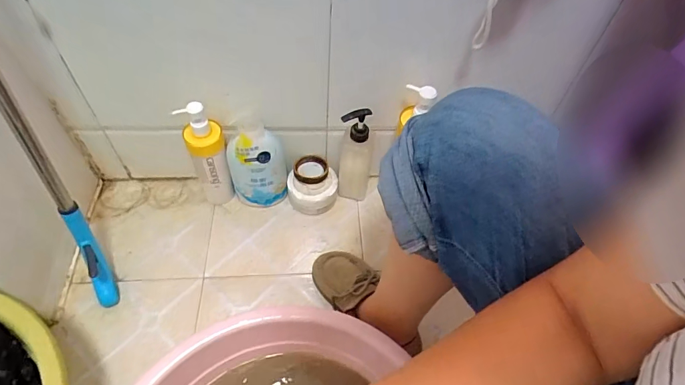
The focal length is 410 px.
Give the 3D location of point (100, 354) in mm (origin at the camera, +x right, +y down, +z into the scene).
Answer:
(-402, 270, 699)

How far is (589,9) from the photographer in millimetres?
638

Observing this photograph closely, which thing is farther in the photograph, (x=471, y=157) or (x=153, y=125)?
(x=153, y=125)

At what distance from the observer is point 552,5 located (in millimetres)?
610

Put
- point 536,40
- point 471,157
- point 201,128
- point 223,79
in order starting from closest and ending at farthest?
point 471,157, point 536,40, point 201,128, point 223,79

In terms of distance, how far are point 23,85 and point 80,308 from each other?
1.311 ft

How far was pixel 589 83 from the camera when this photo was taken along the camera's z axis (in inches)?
29.41

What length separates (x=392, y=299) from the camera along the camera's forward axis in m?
0.568

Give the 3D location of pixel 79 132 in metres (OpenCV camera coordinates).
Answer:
(-0.511, -0.118, 0.813)

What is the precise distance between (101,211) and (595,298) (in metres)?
0.906

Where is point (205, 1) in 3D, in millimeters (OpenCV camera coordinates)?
(-221, -308, 668)

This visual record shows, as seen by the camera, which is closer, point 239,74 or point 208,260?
point 208,260

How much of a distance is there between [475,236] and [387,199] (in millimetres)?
109

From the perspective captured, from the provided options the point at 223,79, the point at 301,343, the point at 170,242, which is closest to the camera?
the point at 301,343

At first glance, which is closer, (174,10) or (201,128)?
(174,10)

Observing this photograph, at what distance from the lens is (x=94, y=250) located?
0.723m

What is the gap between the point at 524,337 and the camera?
0.305 meters

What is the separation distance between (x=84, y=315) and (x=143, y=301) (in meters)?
0.098

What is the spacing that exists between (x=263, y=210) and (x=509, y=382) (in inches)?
26.83

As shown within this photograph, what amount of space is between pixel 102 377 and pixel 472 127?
692 millimetres

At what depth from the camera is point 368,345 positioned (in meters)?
0.551

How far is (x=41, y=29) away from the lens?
0.613m

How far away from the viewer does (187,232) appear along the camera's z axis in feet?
2.820
